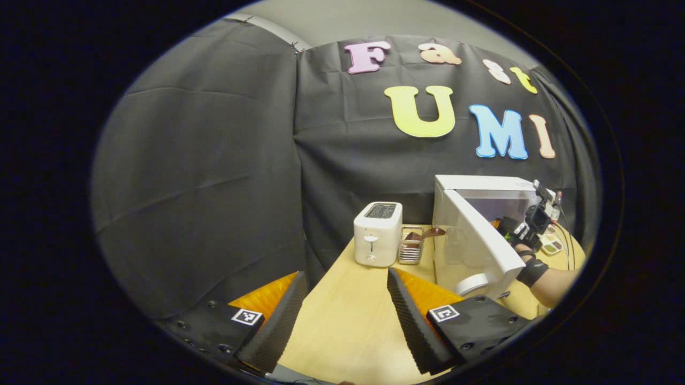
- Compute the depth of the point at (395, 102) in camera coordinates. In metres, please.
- 0.711 metres
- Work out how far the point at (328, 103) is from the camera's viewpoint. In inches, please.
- 31.4 inches
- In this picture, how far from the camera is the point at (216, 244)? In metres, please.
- 0.490 metres
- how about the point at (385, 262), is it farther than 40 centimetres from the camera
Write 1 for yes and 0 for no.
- 1
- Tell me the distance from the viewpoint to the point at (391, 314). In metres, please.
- 0.307 metres
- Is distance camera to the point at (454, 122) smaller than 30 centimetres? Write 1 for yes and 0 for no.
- 0
